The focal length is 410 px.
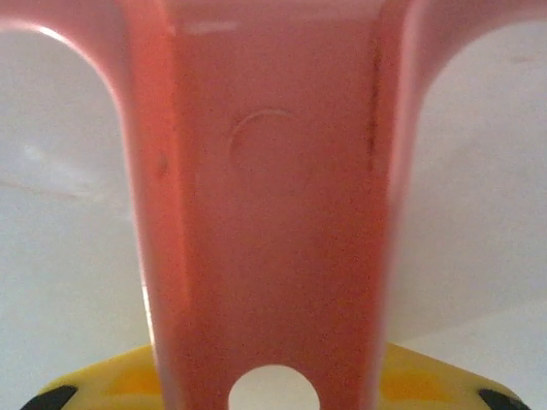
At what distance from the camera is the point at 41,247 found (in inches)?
3.31

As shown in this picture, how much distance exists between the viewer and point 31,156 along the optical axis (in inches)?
2.99

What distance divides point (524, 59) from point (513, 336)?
0.195 feet

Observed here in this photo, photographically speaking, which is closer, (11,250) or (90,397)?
(90,397)

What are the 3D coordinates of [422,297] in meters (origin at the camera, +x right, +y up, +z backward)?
(0.032, -0.020, -0.087)

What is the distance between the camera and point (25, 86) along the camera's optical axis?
7.1cm

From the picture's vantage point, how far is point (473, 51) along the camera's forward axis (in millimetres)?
67

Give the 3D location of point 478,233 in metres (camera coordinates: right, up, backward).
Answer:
(0.041, -0.006, -0.080)

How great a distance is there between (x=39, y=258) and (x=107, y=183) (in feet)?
0.081

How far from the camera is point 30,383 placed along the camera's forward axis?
10.0 centimetres

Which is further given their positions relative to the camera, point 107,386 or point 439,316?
point 439,316

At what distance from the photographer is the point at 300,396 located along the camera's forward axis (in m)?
0.099

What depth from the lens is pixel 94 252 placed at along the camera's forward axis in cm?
8.4

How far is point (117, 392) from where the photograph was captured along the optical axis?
66 millimetres

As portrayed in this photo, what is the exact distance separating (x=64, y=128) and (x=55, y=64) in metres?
0.011

